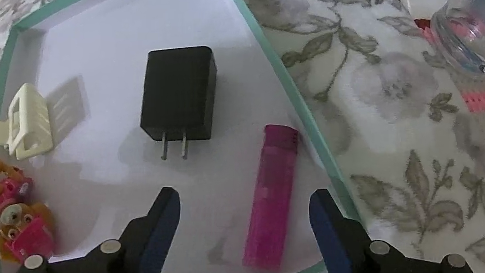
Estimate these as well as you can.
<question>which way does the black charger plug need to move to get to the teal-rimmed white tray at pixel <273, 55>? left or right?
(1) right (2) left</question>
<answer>(1)</answer>
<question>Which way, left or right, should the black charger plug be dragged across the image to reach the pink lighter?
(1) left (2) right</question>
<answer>(2)</answer>
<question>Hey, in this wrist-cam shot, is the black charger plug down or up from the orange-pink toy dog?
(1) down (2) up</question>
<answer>(2)</answer>
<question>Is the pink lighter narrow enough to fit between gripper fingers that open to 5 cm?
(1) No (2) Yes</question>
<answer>(2)</answer>
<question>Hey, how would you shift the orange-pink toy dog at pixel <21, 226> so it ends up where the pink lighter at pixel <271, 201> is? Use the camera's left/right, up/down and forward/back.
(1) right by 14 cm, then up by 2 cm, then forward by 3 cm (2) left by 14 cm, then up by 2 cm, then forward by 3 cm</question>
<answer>(1)</answer>
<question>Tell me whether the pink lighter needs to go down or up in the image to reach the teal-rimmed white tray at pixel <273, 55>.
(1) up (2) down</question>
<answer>(1)</answer>
